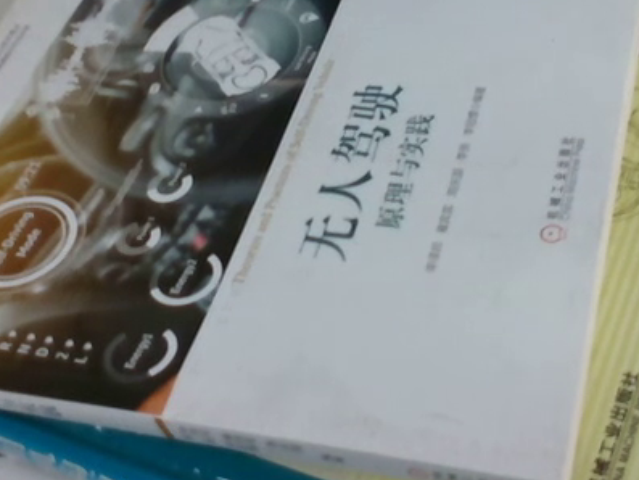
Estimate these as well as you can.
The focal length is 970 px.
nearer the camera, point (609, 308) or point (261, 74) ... point (609, 308)
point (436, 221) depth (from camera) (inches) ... 11
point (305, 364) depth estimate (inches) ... 10
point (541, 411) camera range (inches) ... 9
